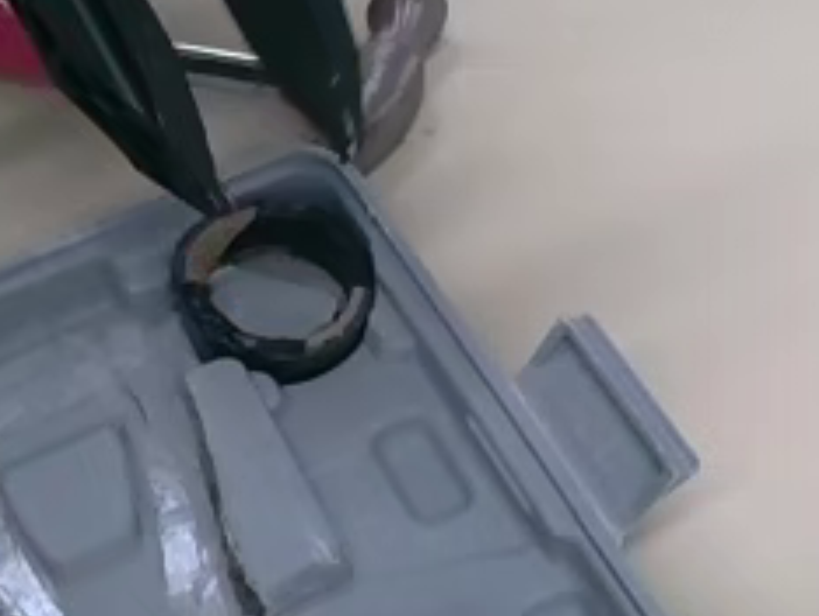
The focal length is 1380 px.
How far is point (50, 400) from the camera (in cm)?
30.1
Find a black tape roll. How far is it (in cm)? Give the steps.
Position in the image: (292, 225)
Opposite edges: (180, 314), (374, 266)
Size in the image = sqrt((374 - 180)^2 + (314 - 266)^2) = 200 px
Real size: about 4.4 cm
Depth = focal length * real size / size in the image = 1380 * 4.4 / 200 = 30.4 cm
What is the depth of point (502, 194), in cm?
32.8
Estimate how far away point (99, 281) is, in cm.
31.3
